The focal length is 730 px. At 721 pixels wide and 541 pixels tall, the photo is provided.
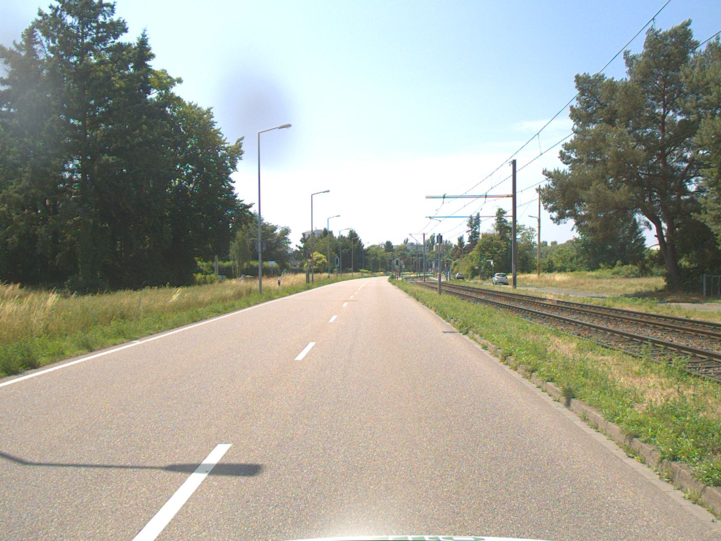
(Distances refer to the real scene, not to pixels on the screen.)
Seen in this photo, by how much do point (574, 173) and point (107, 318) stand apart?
1303 inches

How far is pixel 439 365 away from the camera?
443 inches

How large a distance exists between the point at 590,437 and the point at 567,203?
41019mm

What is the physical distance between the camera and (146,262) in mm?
60445

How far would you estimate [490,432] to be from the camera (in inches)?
262

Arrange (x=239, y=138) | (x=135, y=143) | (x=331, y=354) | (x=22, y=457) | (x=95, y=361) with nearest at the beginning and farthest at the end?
(x=22, y=457) < (x=95, y=361) < (x=331, y=354) < (x=135, y=143) < (x=239, y=138)

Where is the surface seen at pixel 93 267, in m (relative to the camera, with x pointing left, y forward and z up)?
(18.53, 51.27, 0.22)

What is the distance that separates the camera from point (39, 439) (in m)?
6.49

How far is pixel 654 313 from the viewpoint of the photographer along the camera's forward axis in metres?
25.8

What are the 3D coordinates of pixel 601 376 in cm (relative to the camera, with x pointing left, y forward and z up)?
(-276, 824, -116)

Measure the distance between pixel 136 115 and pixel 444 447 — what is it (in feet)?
151

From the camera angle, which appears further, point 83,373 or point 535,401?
point 83,373

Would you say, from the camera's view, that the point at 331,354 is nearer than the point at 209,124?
Yes

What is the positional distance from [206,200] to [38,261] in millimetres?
14741

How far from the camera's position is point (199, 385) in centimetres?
936

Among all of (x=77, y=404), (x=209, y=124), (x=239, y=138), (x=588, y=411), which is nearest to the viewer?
(x=588, y=411)

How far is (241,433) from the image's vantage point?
6.72 m

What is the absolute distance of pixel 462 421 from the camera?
722 cm

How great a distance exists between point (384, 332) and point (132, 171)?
129 ft

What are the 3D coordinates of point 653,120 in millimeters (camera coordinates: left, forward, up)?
(-17544, 42856, 8569)

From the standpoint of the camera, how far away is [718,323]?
2093cm

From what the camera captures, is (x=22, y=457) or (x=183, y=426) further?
(x=183, y=426)

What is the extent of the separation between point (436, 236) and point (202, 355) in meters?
27.2
